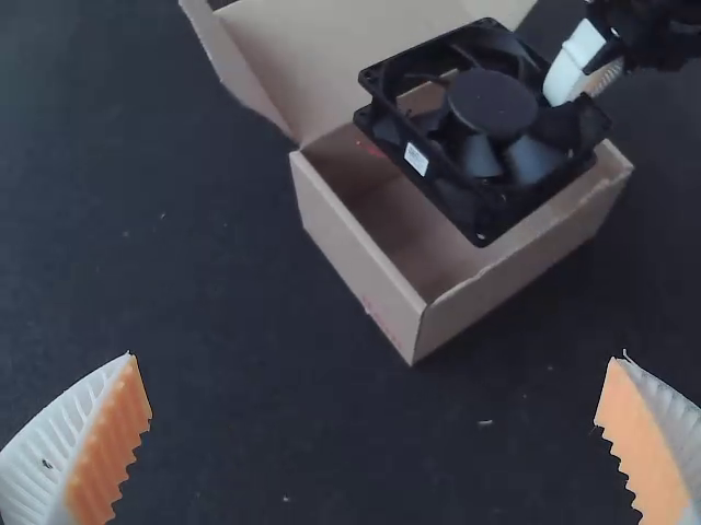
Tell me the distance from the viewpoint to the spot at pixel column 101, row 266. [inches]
roughly 16.1 inches
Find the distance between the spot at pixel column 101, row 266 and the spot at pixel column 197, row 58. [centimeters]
roughly 22.4 centimeters
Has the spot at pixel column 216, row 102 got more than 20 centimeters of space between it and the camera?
yes
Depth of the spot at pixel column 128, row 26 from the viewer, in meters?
roughly 0.540 meters
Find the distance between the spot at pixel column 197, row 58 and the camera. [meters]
roughly 0.511 meters
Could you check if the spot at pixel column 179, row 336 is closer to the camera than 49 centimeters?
yes
